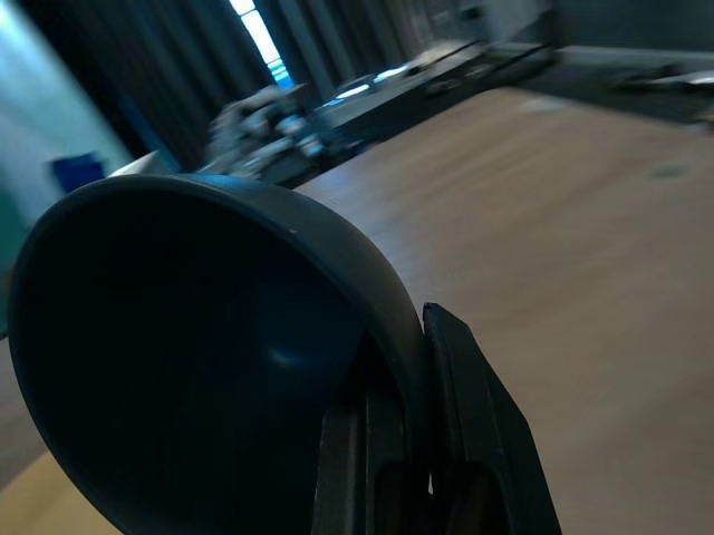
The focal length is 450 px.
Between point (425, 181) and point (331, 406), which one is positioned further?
point (425, 181)

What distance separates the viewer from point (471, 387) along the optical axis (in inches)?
2.83

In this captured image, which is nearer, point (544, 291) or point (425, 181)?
point (544, 291)

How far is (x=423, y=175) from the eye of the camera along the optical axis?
415 mm

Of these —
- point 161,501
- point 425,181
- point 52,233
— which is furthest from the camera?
point 425,181

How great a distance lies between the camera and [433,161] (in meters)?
0.431

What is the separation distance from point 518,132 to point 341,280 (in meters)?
0.386

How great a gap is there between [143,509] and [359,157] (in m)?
0.458

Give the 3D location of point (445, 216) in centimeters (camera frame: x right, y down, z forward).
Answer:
(6.8, -3.6, 34.1)

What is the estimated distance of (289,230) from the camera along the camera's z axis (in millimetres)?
70

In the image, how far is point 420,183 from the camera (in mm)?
405

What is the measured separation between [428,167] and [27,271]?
37.0cm

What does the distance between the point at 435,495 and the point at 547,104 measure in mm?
439

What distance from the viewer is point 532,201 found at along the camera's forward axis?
309mm

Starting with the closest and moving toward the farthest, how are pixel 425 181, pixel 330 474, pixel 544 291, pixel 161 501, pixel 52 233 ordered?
1. pixel 330 474
2. pixel 52 233
3. pixel 161 501
4. pixel 544 291
5. pixel 425 181

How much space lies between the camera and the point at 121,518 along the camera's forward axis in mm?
111

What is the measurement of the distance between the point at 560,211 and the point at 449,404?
0.254 metres

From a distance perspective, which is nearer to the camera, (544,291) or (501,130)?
(544,291)

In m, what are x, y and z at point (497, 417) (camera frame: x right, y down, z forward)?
(0.021, 0.023, 0.069)

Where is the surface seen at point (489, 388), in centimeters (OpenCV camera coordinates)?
(2.2, 2.0, 7.3)

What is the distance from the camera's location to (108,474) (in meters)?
0.116

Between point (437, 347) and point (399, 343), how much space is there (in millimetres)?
11

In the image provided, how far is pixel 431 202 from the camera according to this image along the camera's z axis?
1.207 feet
